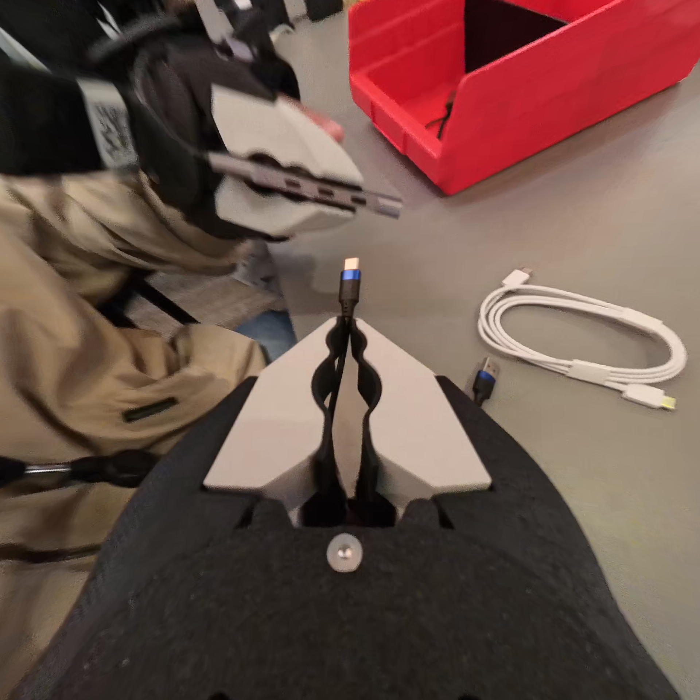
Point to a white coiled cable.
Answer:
[591,341]

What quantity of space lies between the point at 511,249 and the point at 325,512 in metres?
0.260

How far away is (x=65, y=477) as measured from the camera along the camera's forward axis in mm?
178

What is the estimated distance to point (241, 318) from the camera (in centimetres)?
120.6

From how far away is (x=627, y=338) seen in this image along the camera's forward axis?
0.205 meters

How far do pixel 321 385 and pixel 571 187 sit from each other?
32.1 centimetres

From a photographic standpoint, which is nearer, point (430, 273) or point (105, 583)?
point (105, 583)

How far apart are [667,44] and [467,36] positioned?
0.200 metres

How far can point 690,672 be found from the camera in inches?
5.35

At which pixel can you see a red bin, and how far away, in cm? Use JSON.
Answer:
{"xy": [530, 106], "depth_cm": 24.5}

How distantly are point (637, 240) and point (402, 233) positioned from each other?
0.189 metres

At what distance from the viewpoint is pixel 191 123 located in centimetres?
16.8

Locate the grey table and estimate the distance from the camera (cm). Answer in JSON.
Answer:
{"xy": [568, 234], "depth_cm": 25.1}

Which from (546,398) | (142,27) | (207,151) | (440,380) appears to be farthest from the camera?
(142,27)

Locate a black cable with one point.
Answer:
(347, 291)

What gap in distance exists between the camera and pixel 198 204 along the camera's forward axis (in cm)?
19.4

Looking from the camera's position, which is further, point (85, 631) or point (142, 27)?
point (142, 27)

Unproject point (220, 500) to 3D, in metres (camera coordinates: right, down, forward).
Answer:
(-0.027, 0.031, 0.061)

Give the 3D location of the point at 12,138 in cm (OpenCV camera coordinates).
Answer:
(-14.1, -8.8, 12.3)

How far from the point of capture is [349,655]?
3.9 cm

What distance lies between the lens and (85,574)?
7.63 inches
